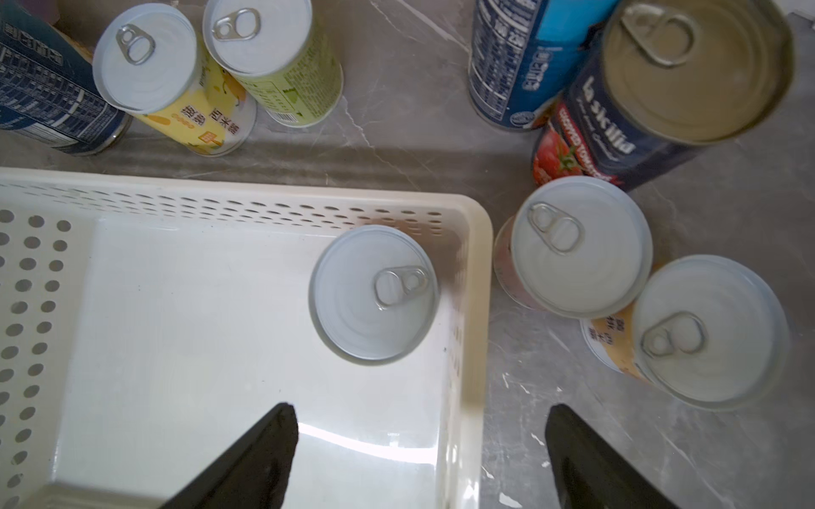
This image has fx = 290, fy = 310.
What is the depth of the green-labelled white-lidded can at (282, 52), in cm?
19.4
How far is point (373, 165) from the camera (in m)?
0.240
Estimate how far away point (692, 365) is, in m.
0.153
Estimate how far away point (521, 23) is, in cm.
14.6
